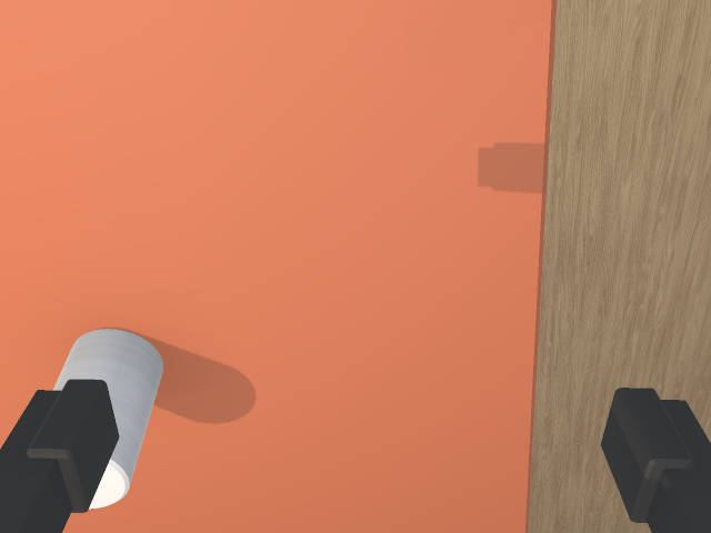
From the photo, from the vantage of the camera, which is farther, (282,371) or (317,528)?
(317,528)

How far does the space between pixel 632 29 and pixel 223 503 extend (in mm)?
1073

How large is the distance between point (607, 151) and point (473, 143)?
114.8cm

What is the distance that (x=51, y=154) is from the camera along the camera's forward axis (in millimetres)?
224

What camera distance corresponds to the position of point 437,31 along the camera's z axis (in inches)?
7.86

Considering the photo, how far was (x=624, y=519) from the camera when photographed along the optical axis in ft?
6.797

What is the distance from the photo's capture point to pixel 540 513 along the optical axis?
2.049m

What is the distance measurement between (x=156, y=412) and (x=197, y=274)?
87 millimetres

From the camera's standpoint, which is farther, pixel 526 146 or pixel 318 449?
pixel 318 449

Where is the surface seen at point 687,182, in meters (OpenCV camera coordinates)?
(0.647, -0.164, 1.314)

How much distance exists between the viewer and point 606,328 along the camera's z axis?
1560mm

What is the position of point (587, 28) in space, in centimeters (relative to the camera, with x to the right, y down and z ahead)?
(38.7, -39.8, 112.4)

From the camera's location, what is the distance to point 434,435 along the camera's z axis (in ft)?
1.051

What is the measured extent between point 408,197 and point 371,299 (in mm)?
49

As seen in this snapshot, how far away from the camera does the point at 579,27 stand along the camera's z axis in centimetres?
112.3

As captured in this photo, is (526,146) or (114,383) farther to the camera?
(114,383)

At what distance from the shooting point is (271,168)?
0.228 metres

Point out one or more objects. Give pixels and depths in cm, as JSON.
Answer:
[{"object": "cylinder", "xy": [129, 395], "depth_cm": 25.5}]
